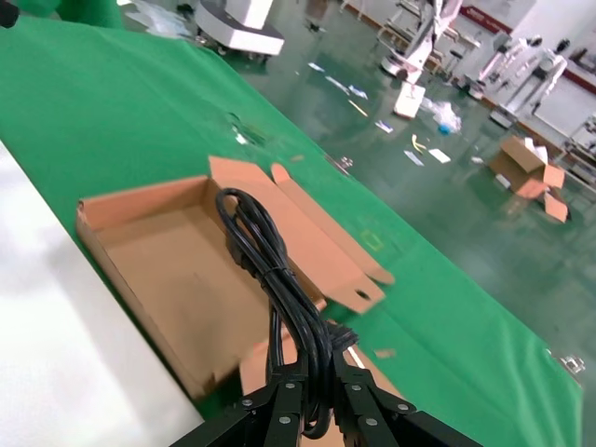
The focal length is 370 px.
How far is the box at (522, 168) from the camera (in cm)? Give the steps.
Physical size ≈ 60.5 cm
Opposite edges: (499, 152), (547, 187)
Apparent size = √((547 − 499)² + (187 − 152)²) = 59 px
Depth = focal length × physical size ÷ apparent size = 370 × 60.5 ÷ 59 = 379.4 cm
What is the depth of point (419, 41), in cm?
500.7
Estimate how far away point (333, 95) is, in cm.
367.4
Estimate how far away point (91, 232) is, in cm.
37.5
